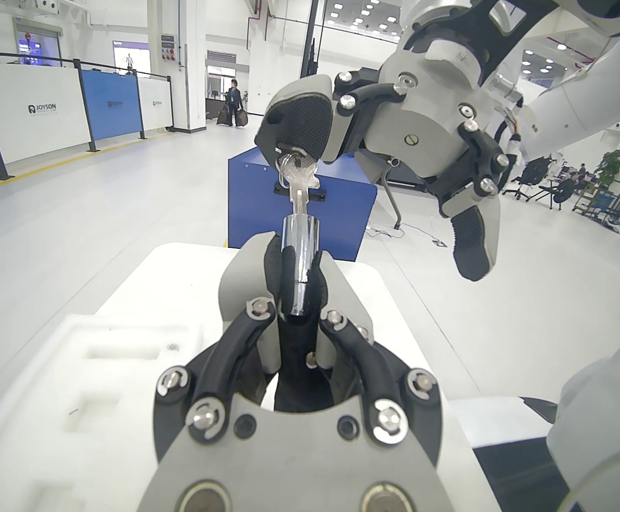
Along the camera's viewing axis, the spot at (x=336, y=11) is 5306mm out.
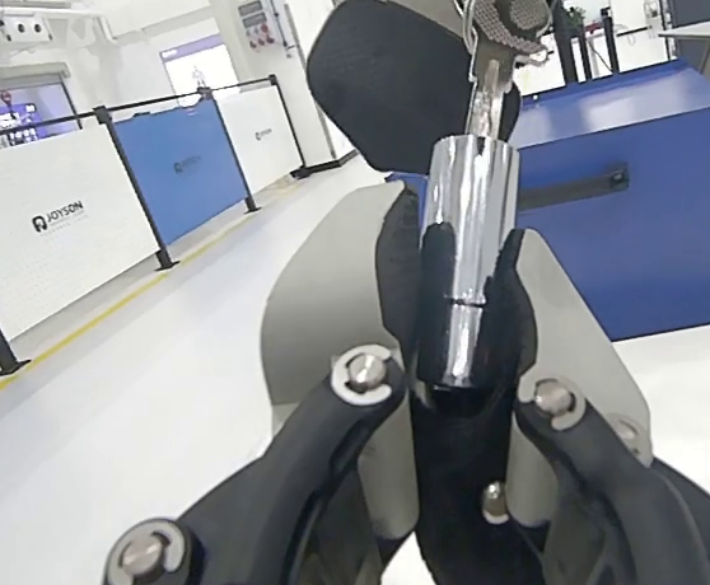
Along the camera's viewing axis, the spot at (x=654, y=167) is 582mm out.
